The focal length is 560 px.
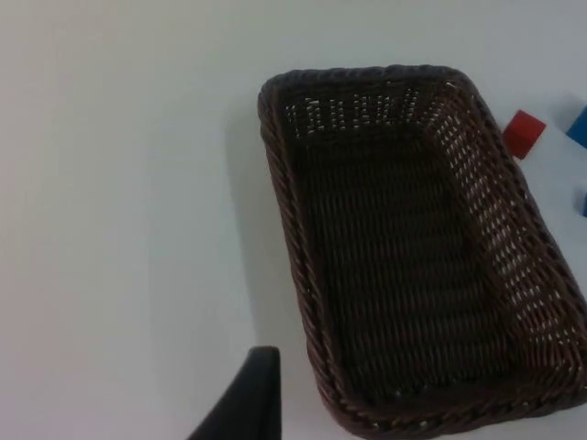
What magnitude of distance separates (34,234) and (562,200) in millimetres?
453

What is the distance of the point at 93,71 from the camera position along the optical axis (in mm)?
531

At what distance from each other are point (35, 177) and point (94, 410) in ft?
0.658

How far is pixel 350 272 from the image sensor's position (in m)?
0.442

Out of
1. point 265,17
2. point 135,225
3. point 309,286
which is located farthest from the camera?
point 265,17

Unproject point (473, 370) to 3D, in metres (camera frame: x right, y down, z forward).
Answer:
(0.128, 0.102, 0.409)

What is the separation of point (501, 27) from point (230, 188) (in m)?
0.392

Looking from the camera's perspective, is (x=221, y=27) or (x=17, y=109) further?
(x=221, y=27)

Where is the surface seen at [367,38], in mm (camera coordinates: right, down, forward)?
(76, -208, 611)

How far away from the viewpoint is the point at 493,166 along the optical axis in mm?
455

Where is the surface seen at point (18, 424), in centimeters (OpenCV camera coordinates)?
(-17.6, 12.3, 35.8)

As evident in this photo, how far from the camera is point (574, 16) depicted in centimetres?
68.2

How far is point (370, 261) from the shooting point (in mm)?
448

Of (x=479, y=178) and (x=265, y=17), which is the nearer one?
(x=479, y=178)

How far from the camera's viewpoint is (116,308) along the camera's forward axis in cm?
40.8

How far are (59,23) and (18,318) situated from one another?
12.44 inches

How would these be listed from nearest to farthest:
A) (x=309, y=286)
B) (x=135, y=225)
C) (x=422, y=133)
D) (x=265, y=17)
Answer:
(x=309, y=286) → (x=135, y=225) → (x=422, y=133) → (x=265, y=17)

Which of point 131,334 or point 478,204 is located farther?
point 478,204

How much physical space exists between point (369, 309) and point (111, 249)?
0.663 feet

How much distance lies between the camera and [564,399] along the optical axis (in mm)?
352

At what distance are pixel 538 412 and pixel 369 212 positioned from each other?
199 mm

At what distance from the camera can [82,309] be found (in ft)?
1.327

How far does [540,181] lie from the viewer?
1.735 ft
